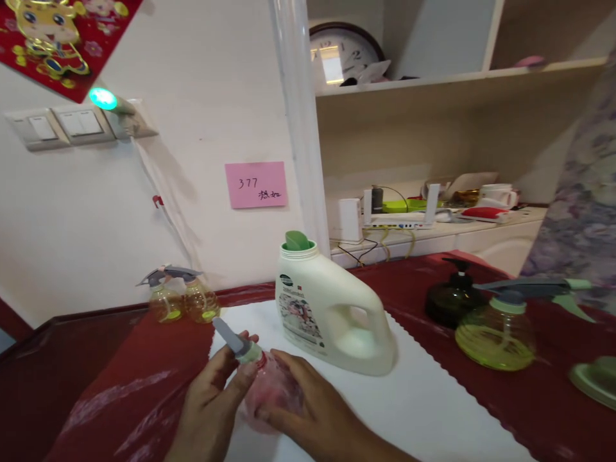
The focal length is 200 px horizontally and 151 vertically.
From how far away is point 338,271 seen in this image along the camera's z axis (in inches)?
11.91

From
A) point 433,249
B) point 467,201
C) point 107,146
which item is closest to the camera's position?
point 107,146

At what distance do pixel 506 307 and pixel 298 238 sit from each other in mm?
306

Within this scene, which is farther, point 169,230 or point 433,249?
point 433,249

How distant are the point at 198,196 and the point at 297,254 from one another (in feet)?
1.060

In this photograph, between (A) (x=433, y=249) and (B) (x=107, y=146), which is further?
(A) (x=433, y=249)

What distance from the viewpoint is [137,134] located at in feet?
1.151

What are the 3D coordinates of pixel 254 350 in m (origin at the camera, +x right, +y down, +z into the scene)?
(-0.066, 0.193, 0.240)

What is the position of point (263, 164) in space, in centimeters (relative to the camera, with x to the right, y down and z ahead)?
(-10.5, -20.5, 45.7)

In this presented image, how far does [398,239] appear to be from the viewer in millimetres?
696

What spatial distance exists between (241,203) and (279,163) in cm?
15.4

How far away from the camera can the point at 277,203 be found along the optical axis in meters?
0.505

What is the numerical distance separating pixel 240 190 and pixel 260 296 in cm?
37.2

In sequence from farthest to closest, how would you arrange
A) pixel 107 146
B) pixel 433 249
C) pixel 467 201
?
1. pixel 467 201
2. pixel 433 249
3. pixel 107 146

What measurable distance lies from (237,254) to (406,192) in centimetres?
92.4

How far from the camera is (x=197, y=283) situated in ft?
1.381

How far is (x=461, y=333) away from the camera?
38.1 centimetres

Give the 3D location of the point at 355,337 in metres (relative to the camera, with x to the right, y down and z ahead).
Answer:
(0.068, 0.214, 0.331)

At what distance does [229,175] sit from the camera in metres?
0.441

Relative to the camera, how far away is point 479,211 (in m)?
0.814

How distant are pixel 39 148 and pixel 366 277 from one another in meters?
0.867

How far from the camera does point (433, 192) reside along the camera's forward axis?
690 millimetres

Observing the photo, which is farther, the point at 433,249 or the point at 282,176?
the point at 433,249
